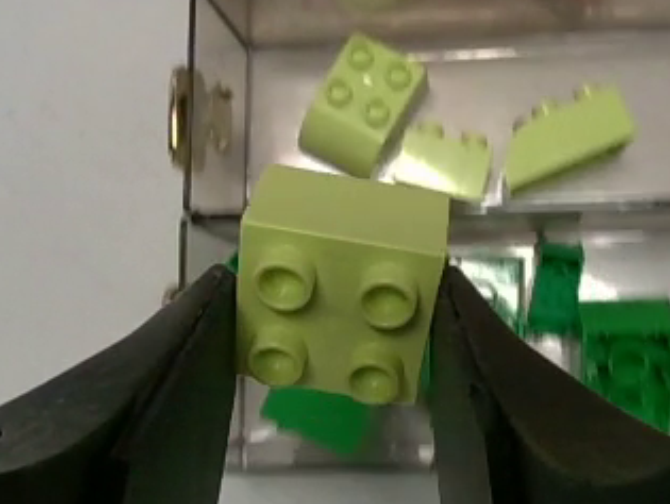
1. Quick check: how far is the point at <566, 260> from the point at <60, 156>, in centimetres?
20.6
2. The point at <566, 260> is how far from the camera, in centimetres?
29.1
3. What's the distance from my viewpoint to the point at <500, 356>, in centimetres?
10.1
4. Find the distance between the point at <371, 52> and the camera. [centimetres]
30.4
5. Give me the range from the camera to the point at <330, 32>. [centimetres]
31.9
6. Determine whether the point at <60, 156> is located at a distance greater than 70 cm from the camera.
No
